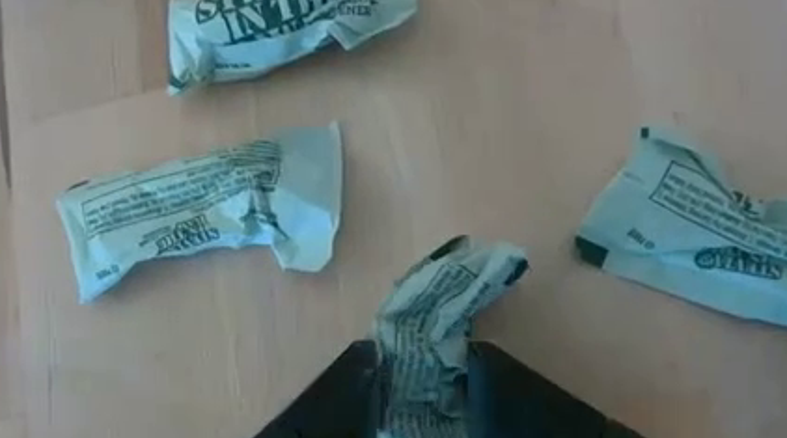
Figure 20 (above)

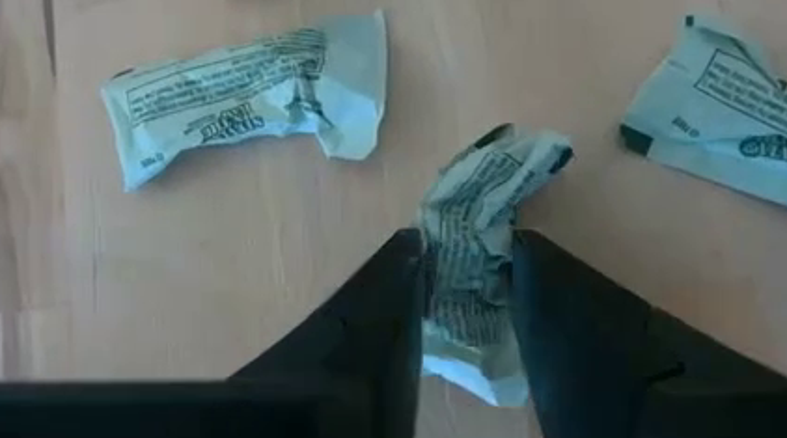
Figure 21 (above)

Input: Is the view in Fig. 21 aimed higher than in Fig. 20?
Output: no
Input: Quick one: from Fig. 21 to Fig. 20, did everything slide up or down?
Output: down
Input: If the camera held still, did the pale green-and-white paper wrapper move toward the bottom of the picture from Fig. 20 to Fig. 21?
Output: no
